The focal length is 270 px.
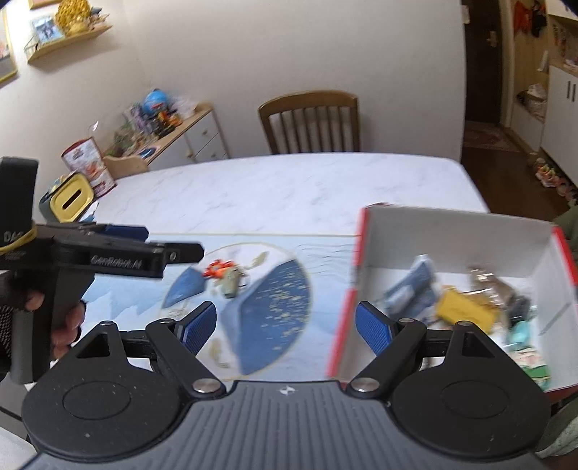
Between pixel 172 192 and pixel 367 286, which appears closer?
pixel 367 286

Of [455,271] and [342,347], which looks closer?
[342,347]

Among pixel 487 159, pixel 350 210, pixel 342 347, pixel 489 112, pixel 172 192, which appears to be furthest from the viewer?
pixel 489 112

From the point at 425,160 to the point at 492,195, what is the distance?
1.442m

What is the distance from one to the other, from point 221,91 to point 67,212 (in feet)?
3.088

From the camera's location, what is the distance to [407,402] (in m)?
0.047

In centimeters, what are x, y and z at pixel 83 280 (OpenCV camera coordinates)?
(-15.4, 2.9, 16.1)

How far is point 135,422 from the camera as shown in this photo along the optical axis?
0.128 ft

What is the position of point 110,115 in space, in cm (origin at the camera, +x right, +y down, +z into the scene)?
(-80.3, -57.2, 94.2)

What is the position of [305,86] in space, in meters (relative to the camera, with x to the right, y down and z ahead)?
(0.088, -0.731, 1.124)

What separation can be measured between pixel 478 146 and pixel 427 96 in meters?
1.432

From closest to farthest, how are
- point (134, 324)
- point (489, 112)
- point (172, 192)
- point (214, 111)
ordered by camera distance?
point (134, 324), point (172, 192), point (214, 111), point (489, 112)

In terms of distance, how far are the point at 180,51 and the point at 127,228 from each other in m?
1.316

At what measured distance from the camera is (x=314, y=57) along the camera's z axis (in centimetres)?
101.2

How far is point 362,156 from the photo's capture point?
61.6cm

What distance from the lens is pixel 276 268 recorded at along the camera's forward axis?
1.385 ft

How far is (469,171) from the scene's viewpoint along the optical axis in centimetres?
169.6

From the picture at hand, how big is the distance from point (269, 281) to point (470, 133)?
2755mm

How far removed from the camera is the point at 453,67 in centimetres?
86.4

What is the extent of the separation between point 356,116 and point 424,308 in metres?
0.983

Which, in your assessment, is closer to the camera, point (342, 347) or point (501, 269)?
point (342, 347)

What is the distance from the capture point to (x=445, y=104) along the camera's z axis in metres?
1.006

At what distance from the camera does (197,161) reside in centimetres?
119.6
